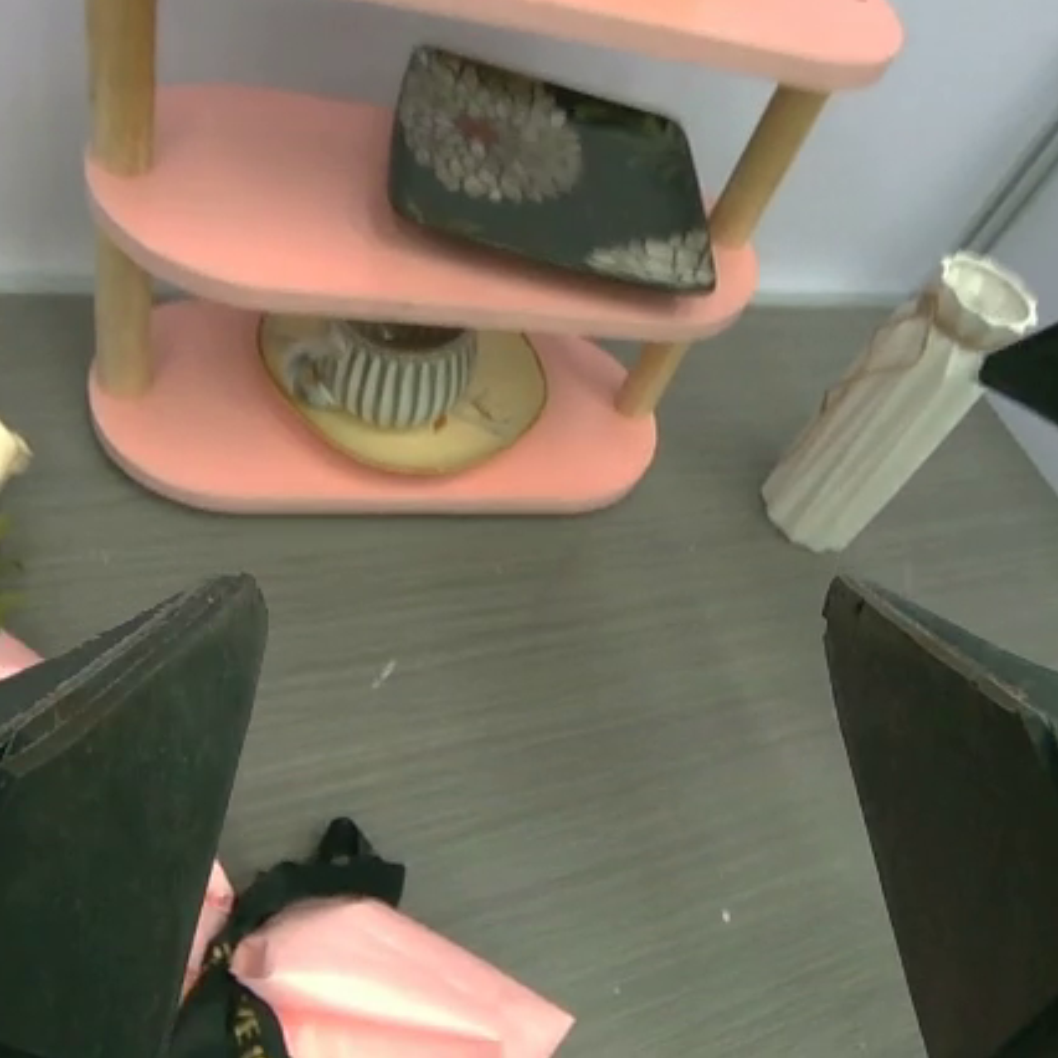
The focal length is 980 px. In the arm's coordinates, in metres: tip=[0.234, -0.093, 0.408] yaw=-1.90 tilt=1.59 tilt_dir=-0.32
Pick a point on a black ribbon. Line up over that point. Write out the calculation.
Black ribbon: at (227, 1026)
Going straight down, the gripper lands at: (291, 1040)
Error right in the picture ≈ -0.026 m
Error up in the picture ≈ 0.001 m
Picture right, in the arm's axes = (cos(yaw), sin(yaw)) = (cos(-1.90), sin(-1.90)) = (-0.323, -0.946)
Picture up, in the arm's axes = (-sin(yaw), cos(yaw)) = (0.946, -0.323)
Move = error right · picture right + error up · picture up = -0.026 · (-0.323, -0.946) + 0.001 · (0.946, -0.323) = (0.009, 0.024) m
Goal = tip + move = (0.234, -0.093) + (0.009, 0.024) = (0.243, -0.069) m
Distance to move = √(0.009² + 0.024²) = 0.026 m
Lined up before the move (within 0.02 m)? 0.026 ≥ 0.02, so no
